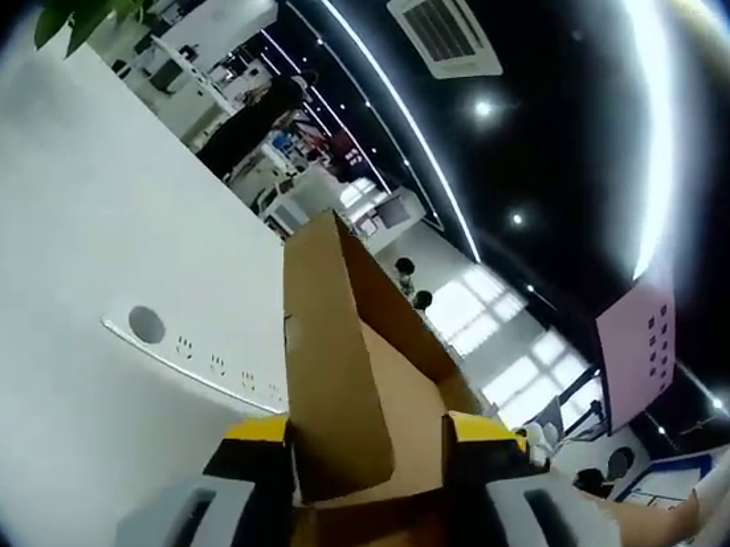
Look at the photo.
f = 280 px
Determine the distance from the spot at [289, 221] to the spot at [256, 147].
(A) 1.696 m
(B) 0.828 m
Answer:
(B)
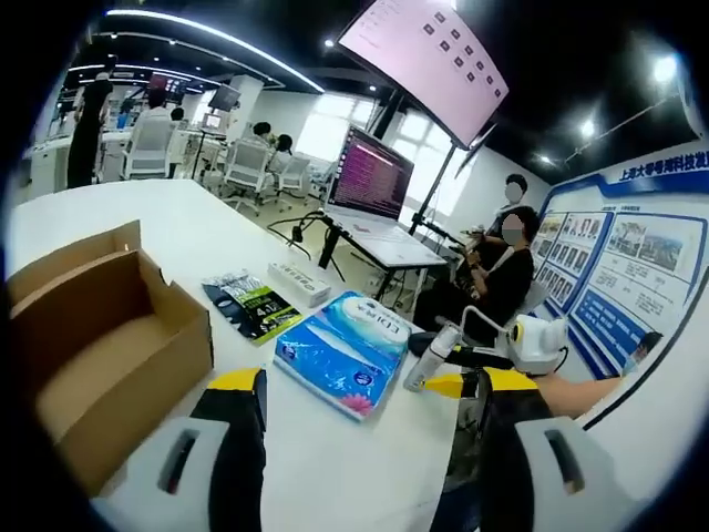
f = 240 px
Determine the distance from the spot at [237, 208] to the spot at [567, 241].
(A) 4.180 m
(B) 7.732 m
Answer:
(A)
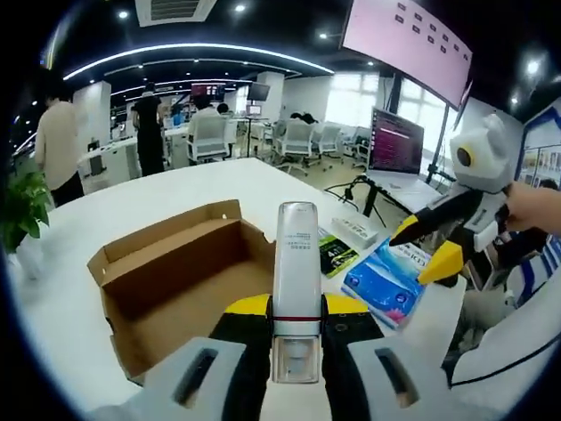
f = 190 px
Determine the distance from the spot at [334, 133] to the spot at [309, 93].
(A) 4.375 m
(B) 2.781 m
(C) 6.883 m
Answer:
(B)
